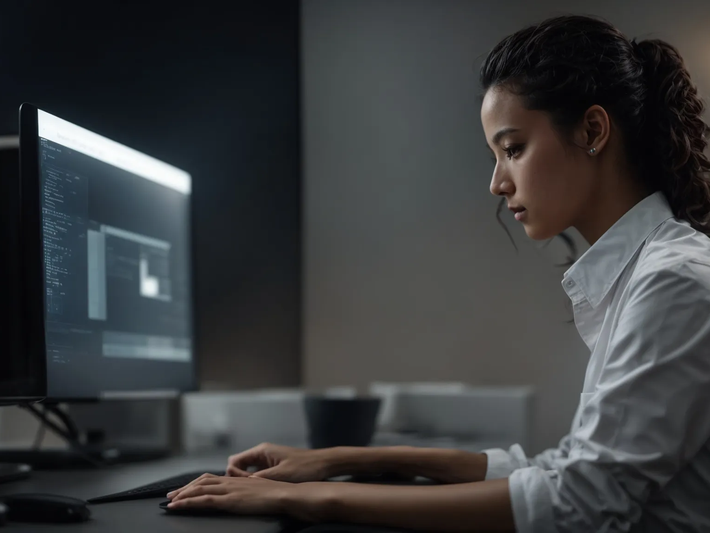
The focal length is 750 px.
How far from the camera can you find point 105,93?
196 centimetres

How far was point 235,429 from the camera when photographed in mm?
1733

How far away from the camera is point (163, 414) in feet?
5.98

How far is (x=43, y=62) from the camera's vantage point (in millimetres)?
1900

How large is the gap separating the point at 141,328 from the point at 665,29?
62.2 inches

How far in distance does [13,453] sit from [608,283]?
1070 mm

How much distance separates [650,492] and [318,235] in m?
1.51

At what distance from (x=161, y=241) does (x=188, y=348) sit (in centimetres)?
25

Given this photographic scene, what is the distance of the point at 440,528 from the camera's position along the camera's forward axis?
77 centimetres

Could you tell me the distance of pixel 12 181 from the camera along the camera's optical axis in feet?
4.38

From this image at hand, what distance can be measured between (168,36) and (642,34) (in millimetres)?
1271

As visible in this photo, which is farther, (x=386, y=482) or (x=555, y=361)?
(x=555, y=361)

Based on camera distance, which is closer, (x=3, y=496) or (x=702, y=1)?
(x=3, y=496)

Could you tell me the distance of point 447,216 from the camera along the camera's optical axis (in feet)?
6.95

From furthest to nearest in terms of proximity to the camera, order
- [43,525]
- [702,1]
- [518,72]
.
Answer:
[702,1], [518,72], [43,525]

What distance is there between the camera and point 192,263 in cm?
159

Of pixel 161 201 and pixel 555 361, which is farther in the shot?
pixel 555 361

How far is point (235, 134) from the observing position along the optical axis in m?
2.06

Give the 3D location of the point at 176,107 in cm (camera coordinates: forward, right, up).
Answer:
(202, -48, 43)

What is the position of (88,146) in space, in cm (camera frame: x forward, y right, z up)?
(120, -42, 19)

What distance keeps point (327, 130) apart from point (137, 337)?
1.05 meters

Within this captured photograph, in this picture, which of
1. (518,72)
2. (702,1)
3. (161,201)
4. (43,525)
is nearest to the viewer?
(43,525)

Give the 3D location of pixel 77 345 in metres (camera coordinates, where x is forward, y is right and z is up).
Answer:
(1.14, -0.42, -0.12)
